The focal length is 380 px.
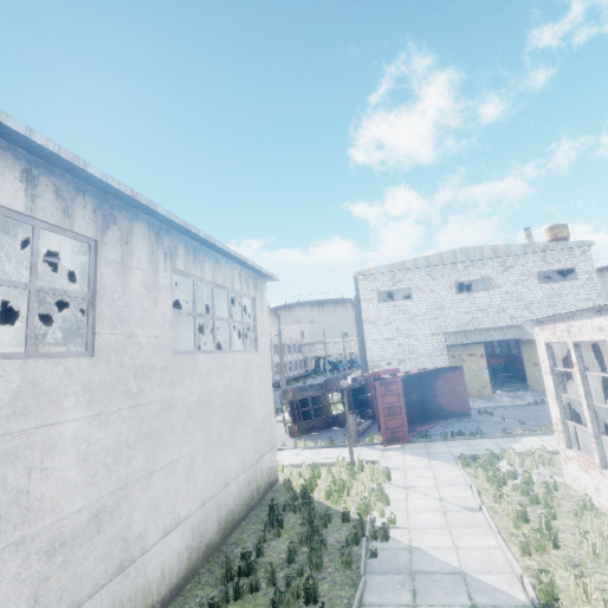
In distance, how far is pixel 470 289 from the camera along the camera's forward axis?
1866 inches

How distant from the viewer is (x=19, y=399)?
5479 millimetres

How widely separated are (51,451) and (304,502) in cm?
839

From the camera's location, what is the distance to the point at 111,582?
22.4 ft

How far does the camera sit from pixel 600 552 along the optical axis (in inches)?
314

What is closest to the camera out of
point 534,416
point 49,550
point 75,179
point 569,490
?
point 49,550

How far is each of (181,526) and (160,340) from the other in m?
4.09

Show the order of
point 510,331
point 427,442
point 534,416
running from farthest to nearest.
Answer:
point 510,331, point 534,416, point 427,442

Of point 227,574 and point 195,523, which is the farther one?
point 195,523

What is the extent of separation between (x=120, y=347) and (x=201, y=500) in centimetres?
466

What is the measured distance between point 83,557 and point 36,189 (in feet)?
18.6

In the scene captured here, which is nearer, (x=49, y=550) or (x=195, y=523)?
(x=49, y=550)

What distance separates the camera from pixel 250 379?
44.3 feet

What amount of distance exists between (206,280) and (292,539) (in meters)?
7.26

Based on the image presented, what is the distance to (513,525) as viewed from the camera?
9394 millimetres

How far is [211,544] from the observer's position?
32.7ft

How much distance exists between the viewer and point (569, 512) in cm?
985

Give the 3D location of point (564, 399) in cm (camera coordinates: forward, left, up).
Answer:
(1146, -803, -290)

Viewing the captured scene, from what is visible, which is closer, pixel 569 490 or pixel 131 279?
pixel 131 279

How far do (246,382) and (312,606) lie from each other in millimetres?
6680

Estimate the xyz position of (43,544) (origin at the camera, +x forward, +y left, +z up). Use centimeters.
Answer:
(568, 355, -327)

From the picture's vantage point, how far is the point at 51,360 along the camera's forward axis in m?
5.99

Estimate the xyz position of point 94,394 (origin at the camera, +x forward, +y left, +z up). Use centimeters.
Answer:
(674, 352, -150)
